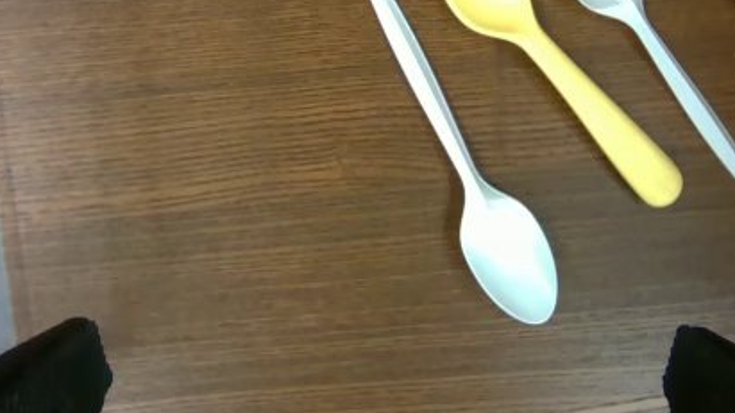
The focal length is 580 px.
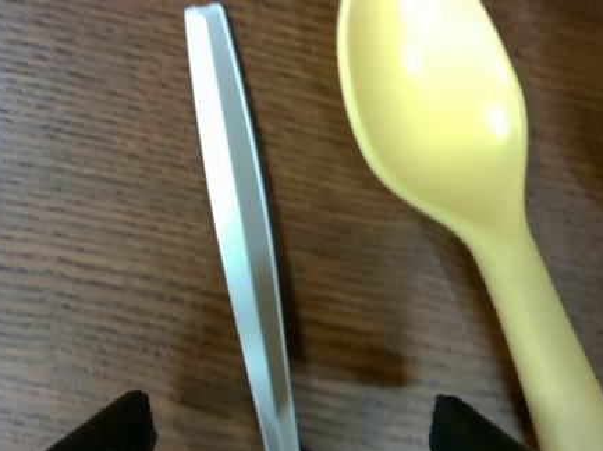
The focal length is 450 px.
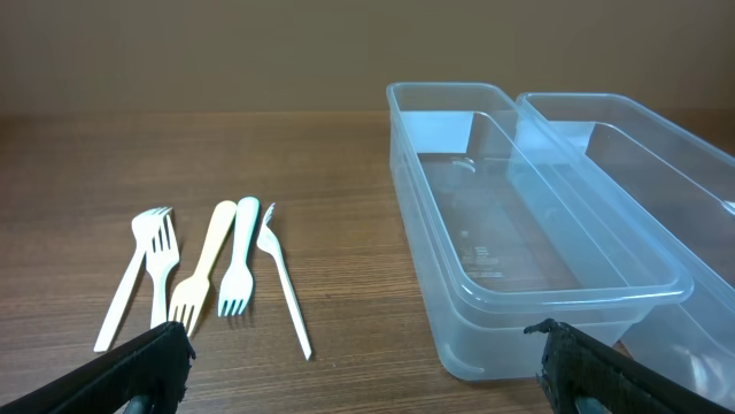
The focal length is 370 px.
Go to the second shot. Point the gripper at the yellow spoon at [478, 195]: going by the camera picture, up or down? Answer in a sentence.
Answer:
To aim directly at the yellow spoon at [478, 195], the end effector must shift, in its own camera frame, up.
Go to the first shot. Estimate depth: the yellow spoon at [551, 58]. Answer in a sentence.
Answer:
The yellow spoon at [551, 58] appears at a camera distance of 25.8 centimetres.
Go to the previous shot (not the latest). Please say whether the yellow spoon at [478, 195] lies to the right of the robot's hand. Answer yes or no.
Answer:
Yes
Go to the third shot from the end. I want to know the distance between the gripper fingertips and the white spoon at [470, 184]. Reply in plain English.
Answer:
Straight-line range from the fingertips to the white spoon at [470, 184]: 16.9 centimetres.
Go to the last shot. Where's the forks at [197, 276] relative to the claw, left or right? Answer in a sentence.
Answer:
Aligning the TCP with the forks at [197, 276] requires a shift to the left.
